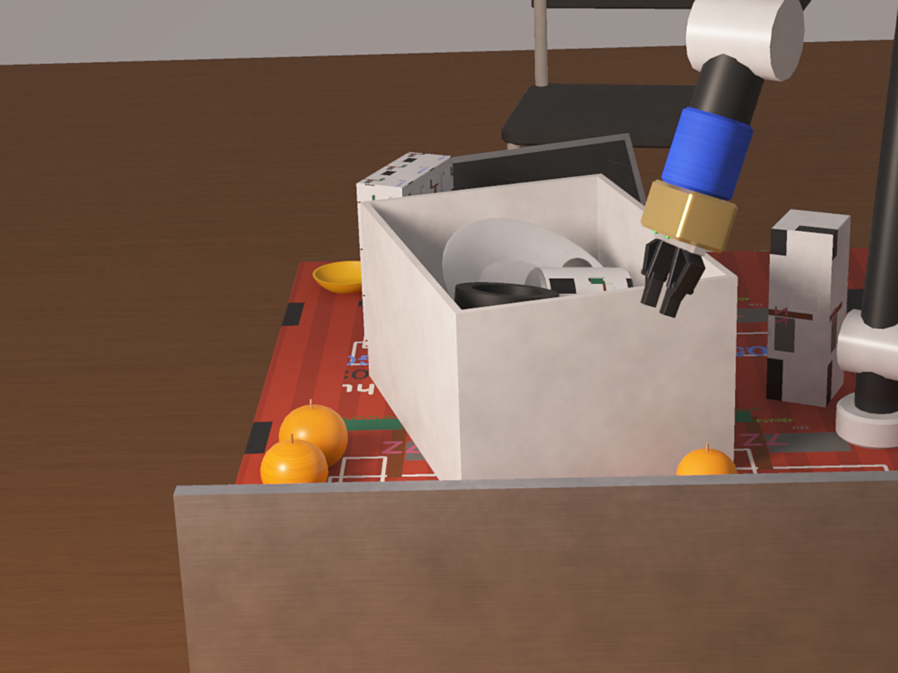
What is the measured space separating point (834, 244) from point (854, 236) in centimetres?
261.1

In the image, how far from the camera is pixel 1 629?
3.018 meters

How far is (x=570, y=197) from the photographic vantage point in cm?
231.1

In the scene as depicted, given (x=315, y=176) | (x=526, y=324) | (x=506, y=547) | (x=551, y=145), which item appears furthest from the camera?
(x=315, y=176)

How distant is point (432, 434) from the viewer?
204.7 cm

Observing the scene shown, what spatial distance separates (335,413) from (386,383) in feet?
0.586

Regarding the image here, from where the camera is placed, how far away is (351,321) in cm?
250.3

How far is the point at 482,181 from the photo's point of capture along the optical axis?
2602 millimetres

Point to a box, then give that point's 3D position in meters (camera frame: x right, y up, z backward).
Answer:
(807, 306), at (0.402, 0.034, -2.156)

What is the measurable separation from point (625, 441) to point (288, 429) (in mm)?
360

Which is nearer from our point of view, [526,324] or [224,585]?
[224,585]

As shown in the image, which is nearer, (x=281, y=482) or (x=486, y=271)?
(x=281, y=482)

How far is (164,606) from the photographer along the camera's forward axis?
3067mm

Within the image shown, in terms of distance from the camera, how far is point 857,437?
81.96 inches

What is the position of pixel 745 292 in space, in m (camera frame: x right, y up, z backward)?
(0.394, 0.058, -2.553)

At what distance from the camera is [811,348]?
7.124ft

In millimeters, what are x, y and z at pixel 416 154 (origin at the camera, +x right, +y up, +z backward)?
(-42, 233, -2454)

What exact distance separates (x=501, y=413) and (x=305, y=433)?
0.230 meters
